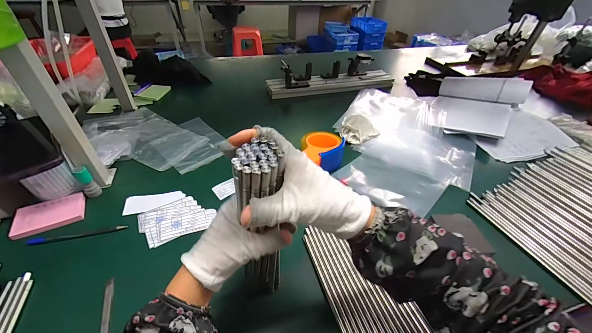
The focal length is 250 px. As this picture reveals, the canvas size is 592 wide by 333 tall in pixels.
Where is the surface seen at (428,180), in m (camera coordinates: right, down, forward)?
(0.298, 0.032, 0.568)

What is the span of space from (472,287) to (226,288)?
1.053ft

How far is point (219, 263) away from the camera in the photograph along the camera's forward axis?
25.0 cm

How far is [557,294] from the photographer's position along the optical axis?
1.314ft

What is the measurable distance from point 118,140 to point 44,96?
23.7cm

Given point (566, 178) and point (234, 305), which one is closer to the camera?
point (234, 305)

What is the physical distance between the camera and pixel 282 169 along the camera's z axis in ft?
0.77

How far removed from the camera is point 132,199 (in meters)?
0.49

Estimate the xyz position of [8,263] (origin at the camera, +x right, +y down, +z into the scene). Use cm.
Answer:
(-42.3, 14.3, 37.1)

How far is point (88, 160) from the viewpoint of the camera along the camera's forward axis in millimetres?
468

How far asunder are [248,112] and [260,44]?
2.06 m

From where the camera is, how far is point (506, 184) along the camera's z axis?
20.80 inches

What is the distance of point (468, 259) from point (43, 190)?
25.74 inches

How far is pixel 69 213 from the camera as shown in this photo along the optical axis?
0.45 metres

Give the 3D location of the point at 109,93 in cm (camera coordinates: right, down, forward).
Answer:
(-59.3, -23.1, 80.1)

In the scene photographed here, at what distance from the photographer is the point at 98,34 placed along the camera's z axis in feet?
1.98

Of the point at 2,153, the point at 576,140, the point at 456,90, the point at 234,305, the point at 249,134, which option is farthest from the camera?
the point at 456,90

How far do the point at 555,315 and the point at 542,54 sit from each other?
4.935ft

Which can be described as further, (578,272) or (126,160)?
(126,160)

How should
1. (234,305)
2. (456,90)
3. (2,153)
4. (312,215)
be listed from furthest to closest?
(456,90) > (2,153) > (234,305) > (312,215)

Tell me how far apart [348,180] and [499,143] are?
17.85 inches

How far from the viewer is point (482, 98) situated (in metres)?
0.80

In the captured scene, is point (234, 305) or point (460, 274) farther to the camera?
point (234, 305)
